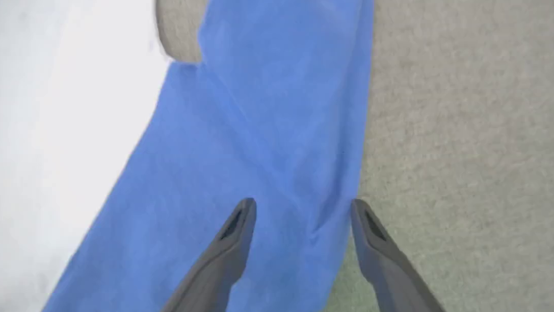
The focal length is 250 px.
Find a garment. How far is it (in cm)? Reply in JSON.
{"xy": [254, 134], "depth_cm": 12.0}
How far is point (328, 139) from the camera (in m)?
0.114
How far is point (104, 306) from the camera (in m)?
0.115
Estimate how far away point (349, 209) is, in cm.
11.3
